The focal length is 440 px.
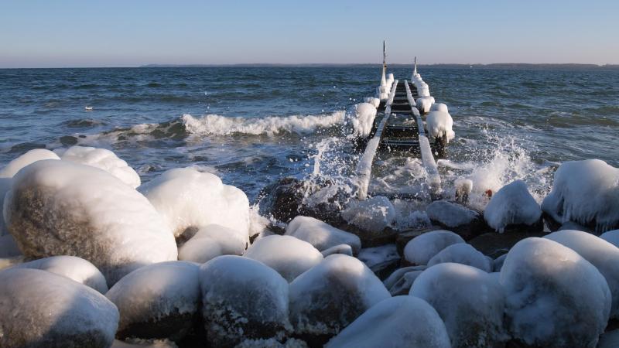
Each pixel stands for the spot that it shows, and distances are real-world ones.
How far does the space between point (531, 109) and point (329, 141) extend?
32.9 ft

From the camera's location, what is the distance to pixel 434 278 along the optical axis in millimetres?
1915

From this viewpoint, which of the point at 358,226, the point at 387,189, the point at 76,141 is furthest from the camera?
the point at 76,141

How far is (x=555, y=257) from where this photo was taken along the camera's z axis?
187 centimetres

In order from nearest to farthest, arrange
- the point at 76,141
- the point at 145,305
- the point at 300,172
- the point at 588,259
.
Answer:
the point at 145,305, the point at 588,259, the point at 300,172, the point at 76,141

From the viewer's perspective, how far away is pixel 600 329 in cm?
179

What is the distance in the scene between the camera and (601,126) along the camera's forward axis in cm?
1224

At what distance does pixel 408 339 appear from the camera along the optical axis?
1.52m

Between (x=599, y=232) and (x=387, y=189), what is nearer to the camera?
(x=599, y=232)

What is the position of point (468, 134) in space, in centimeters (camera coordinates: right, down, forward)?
(378, -95, 1045)

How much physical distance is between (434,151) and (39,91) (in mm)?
22955

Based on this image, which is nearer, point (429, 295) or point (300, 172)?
point (429, 295)

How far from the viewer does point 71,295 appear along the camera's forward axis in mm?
1556

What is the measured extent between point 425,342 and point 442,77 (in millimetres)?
48968

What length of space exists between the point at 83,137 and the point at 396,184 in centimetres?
779

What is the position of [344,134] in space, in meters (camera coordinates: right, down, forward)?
(0.83, -0.92, 10.36)

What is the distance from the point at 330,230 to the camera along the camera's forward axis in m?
3.35

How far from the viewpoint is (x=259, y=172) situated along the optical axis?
7.26 m

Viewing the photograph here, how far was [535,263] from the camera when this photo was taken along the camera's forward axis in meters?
1.87

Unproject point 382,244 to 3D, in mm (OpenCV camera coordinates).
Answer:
(599, 580, 3602)

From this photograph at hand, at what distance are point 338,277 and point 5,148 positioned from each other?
9.24 meters

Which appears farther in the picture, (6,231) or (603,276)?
(6,231)

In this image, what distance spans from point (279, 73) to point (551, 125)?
4236cm
